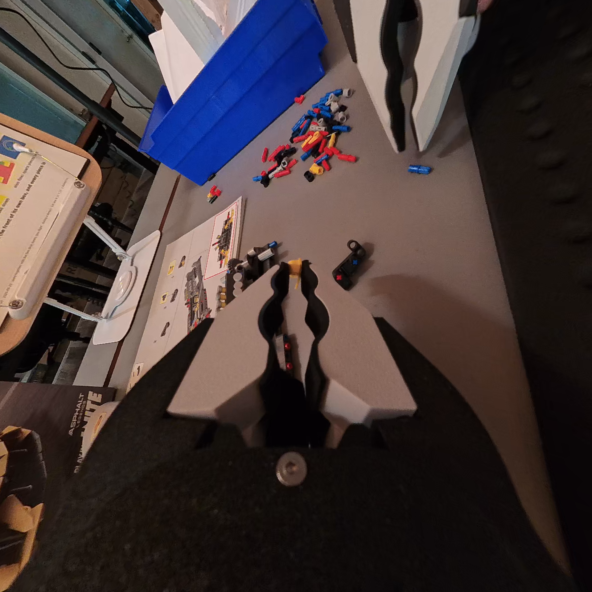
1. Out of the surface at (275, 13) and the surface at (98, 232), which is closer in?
The surface at (275, 13)
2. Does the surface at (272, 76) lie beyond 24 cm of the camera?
Yes
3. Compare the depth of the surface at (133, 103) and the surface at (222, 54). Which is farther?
The surface at (133, 103)
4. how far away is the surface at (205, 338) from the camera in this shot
Roughly 8.6 cm
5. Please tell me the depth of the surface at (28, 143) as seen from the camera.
Roughly 36.5 cm
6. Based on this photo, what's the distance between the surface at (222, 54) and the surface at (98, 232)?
Roughly 35.8 cm
